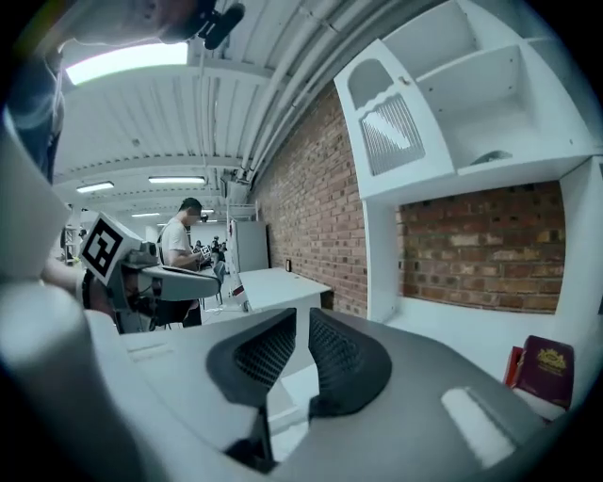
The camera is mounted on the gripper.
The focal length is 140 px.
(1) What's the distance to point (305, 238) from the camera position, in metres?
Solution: 1.403
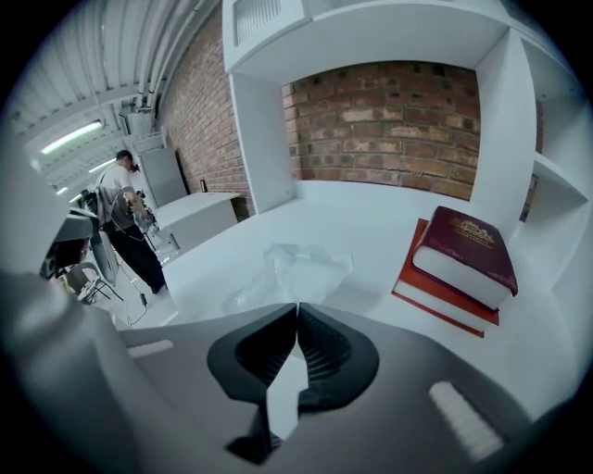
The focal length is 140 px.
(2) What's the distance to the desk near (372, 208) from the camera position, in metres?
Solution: 0.466
